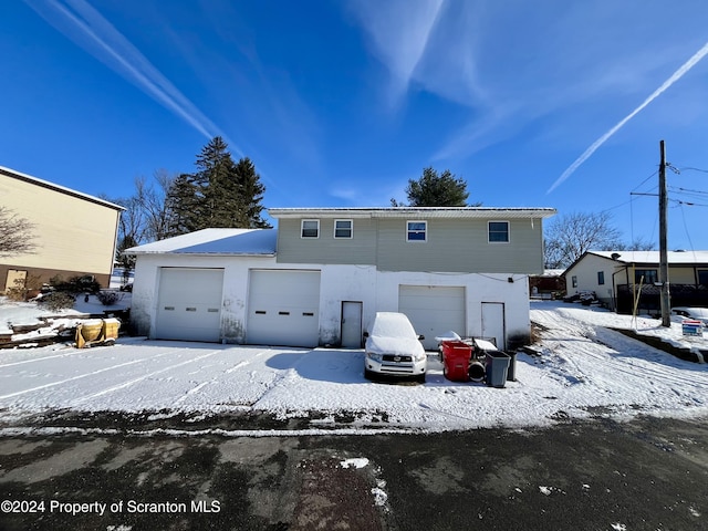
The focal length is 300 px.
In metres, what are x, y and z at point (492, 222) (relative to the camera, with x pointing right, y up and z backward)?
(5.63, 1.73, -12.25)

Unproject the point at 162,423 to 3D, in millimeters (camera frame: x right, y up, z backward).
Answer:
(-3267, -2683, -5141)

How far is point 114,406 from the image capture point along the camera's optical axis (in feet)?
18.9

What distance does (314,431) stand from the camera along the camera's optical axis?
4.95 metres

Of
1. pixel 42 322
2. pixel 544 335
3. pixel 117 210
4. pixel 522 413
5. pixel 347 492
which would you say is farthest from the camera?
pixel 117 210

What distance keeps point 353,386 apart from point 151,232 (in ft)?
117

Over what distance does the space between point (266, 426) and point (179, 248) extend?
11.0m

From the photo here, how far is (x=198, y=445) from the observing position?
443 centimetres

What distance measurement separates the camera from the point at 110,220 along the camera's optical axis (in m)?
22.9

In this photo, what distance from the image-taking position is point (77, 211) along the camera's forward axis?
2073 cm

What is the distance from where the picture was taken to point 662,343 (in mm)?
10398

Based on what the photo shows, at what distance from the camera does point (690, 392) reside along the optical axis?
732cm

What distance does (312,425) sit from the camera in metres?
5.20

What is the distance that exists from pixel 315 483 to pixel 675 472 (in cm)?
475

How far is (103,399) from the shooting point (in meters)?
6.07

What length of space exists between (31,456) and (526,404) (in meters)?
8.32

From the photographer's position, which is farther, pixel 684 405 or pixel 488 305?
pixel 488 305

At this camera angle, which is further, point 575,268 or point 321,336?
point 575,268

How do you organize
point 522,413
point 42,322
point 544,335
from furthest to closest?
point 544,335
point 42,322
point 522,413

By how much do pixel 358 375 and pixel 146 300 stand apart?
10.5m

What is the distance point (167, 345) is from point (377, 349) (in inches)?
341

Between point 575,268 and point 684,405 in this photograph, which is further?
point 575,268

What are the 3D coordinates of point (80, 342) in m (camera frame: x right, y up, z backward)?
(-9.39, -2.64, -10.35)
